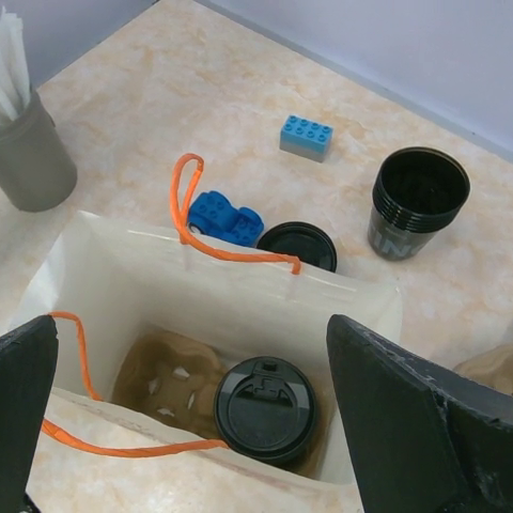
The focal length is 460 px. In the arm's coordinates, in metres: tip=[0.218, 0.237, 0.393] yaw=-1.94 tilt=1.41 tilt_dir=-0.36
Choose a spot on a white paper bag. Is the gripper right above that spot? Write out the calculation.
White paper bag: pixel (120, 275)
Spot straight below the gripper: (228, 467)
Gap right in the image ≈ -0.079 m
Gap up in the image ≈ 0.127 m
Image right, in the arm's axes = (cos(yaw), sin(yaw)) = (cos(-1.94), sin(-1.94)) = (-0.361, -0.933)
Image up, in the arm's axes = (-sin(yaw), cos(yaw)) = (0.933, -0.361)
Move = gap right * image right + gap up * image up = -0.079 * (-0.361, -0.933) + 0.127 * (0.933, -0.361) = (0.147, 0.028) m
Goal = tip + move = (0.218, 0.237) + (0.147, 0.028) = (0.365, 0.265) m
Distance to move = sqrt(0.147^2 + 0.028^2) = 0.150 m
Lined up (within 0.02 m)? 0.150 >= 0.02, so no
